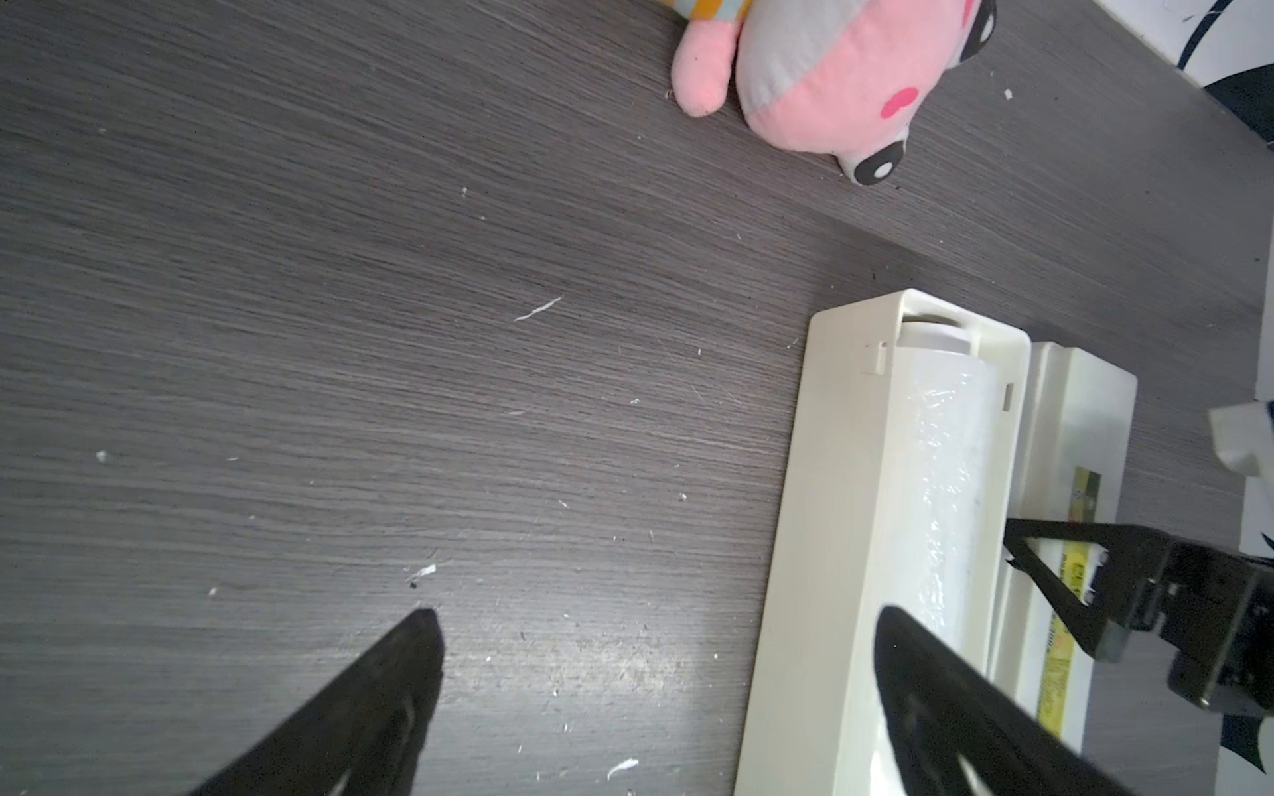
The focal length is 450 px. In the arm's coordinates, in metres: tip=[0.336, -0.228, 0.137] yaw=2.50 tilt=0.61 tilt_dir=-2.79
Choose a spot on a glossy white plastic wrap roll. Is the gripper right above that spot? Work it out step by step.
Glossy white plastic wrap roll: at (944, 483)
Spot straight below the gripper: (553, 510)
Offset right in the picture ≈ 0.174 m
Offset up in the picture ≈ 0.010 m
Picture right, in the arm's axes = (cos(yaw), sin(yaw)) = (cos(2.50), sin(2.50)) = (-0.801, 0.598)
Picture up, in the arm's axes = (-sin(yaw), cos(yaw)) = (-0.598, -0.801)
Move = offset right × picture right + offset up × picture up = 0.174 × (-0.801, 0.598) + 0.010 × (-0.598, -0.801) = (-0.145, 0.096) m
Target = tip + move = (0.336, -0.228) + (-0.145, 0.096) = (0.191, -0.132) m
Distance to move = √((-0.145)² + 0.096²) = 0.174 m
Lined up (within 0.02 m)? 0.174 ≥ 0.02, so no
